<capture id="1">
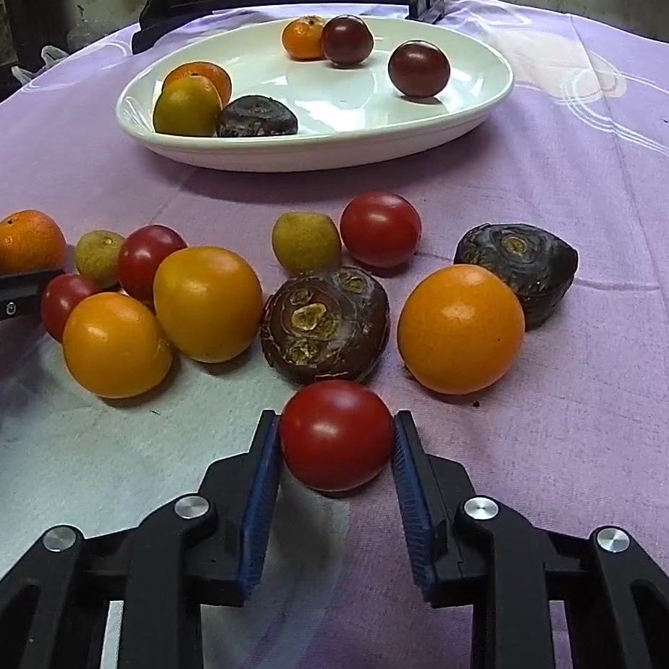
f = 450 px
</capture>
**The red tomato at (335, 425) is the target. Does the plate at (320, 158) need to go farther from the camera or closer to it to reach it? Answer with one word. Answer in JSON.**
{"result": "closer"}

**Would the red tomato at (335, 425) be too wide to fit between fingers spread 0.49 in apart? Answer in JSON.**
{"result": true}

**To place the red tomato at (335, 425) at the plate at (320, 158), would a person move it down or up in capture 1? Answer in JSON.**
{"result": "up"}

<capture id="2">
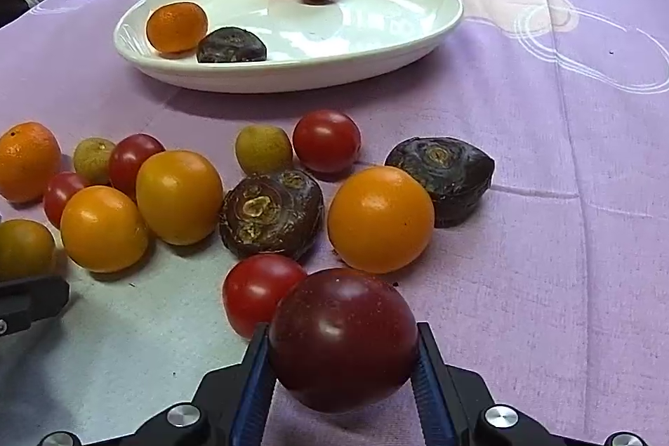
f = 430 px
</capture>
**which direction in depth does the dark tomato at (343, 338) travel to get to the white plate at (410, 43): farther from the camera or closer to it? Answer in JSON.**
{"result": "farther"}

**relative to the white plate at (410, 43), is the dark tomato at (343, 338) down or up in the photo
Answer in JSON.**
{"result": "down"}

